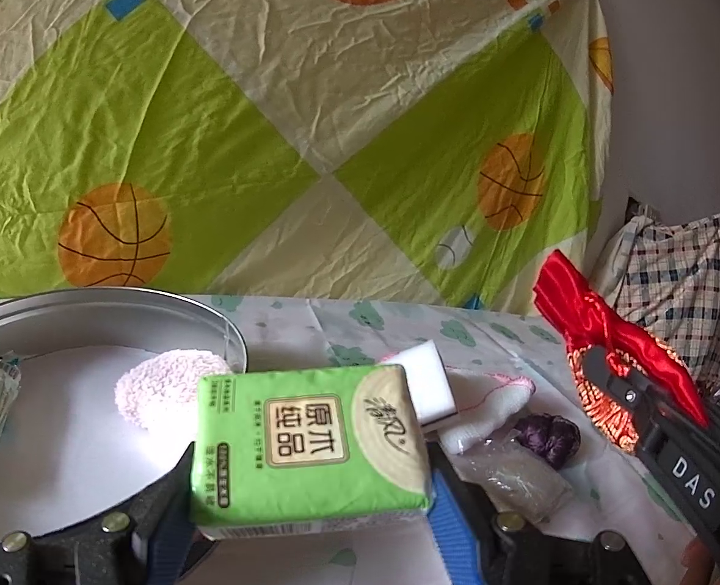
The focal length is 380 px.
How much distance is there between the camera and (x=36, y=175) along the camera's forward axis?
29.2 centimetres

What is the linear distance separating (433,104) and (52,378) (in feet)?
1.703

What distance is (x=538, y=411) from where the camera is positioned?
0.328m

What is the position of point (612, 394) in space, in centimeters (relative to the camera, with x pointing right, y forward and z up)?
(11.9, 13.9, -4.1)

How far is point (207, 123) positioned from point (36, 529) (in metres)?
0.396

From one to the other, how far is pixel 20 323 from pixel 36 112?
0.251 meters

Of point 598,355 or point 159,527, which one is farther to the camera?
point 598,355

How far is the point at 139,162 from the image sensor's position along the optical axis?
1.121 feet

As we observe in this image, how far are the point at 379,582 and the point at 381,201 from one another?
1.438 ft

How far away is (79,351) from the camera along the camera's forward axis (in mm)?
269

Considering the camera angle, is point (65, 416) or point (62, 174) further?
point (62, 174)

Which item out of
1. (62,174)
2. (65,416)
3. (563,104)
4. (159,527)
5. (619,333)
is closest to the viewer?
(159,527)

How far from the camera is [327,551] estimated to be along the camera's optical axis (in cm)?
15.6

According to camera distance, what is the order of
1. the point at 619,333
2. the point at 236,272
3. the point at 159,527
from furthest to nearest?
1. the point at 236,272
2. the point at 619,333
3. the point at 159,527

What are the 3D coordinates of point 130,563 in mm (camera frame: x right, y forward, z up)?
(-46, 51, -55)

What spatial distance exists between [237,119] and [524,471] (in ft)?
1.386

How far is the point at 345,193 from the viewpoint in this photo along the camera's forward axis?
464 mm

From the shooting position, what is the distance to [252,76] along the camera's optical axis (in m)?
0.354

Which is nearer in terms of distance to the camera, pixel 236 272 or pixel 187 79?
pixel 187 79

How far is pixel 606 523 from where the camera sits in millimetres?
191

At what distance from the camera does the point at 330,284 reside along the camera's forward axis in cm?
51.3

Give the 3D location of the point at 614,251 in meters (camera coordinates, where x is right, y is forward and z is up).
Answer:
(0.527, 0.641, 0.107)

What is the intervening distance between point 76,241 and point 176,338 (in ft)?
0.691
